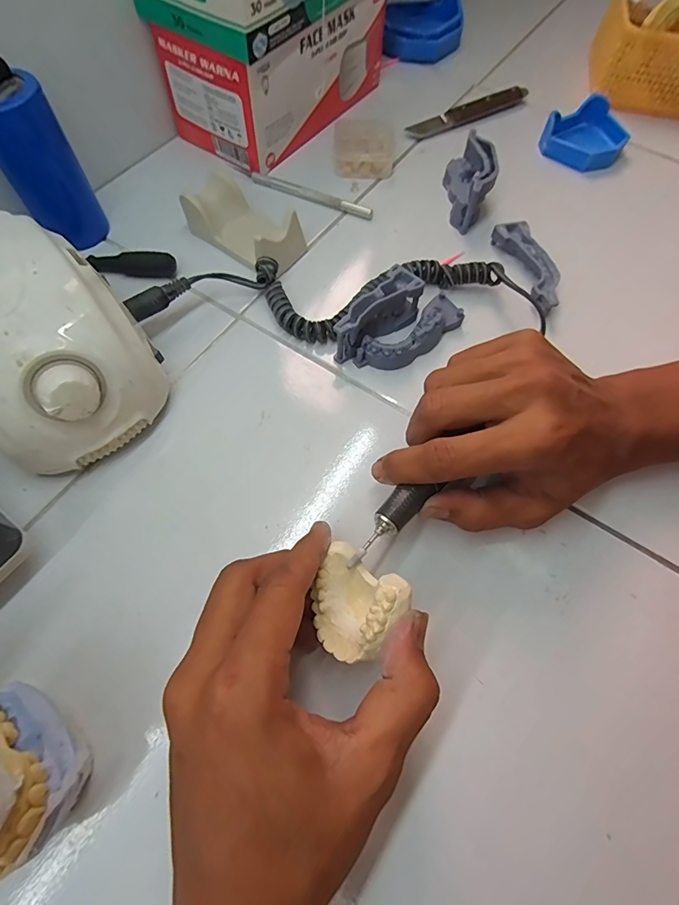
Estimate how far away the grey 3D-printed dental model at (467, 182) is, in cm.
37.1
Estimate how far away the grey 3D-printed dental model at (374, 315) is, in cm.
30.9
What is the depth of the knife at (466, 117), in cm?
44.2
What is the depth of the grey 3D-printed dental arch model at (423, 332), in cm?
31.4
